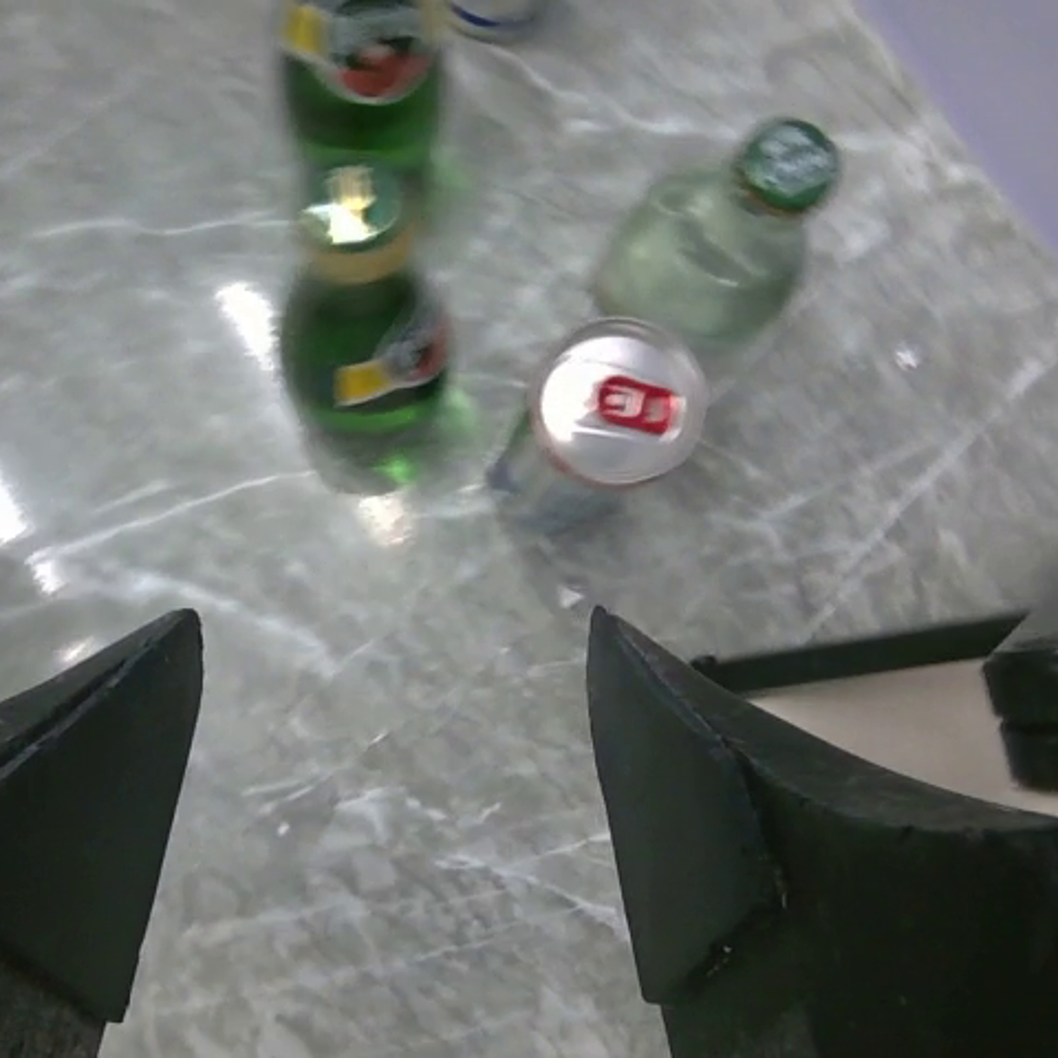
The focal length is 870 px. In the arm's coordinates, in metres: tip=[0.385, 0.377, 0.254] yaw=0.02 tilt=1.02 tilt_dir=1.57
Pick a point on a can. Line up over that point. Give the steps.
Can: pixel (616, 406)
Where the gripper would land: (394, 644)
Gap right in the image ≈ 0.066 m
Gap up in the image ≈ 0.070 m
Image right, in the arm's axes = (cos(yaw), sin(yaw)) = (cos(0.02), sin(0.02)) = (1.000, 0.020)
Image up, in the arm's axes = (-sin(yaw), cos(yaw)) = (-0.020, 1.000)
Move = gap right × image right + gap up × image up = 0.066 × (1.000, 0.020) + 0.070 × (-0.020, 1.000) = (0.065, 0.071) m
Target = tip + move = (0.385, 0.377) + (0.065, 0.071) = (0.450, 0.448) m
Distance to move = √(0.065² + 0.071²) = 0.096 m
Lined up already (within 0.02 m)? 0.096 ≥ 0.02, so no
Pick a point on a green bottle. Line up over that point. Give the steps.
Green bottle: pixel (704, 263)
Where the gripper would land: (394, 644)
Gap right in the image ≈ 0.096 m
Gap up in the image ≈ 0.116 m
Image right, in the arm's axes = (cos(yaw), sin(yaw)) = (cos(0.02), sin(0.02)) = (1.000, 0.020)
Image up, in the arm's axes = (-sin(yaw), cos(yaw)) = (-0.020, 1.000)
Move = gap right × image right + gap up × image up = 0.096 × (1.000, 0.020) + 0.116 × (-0.020, 1.000) = (0.094, 0.118) m
Target = tip + move = (0.385, 0.377) + (0.094, 0.118) = (0.479, 0.495) m
Distance to move = √(0.094² + 0.118²) = 0.151 m
Lined up already (within 0.02 m)? 0.151 ≥ 0.02, so no
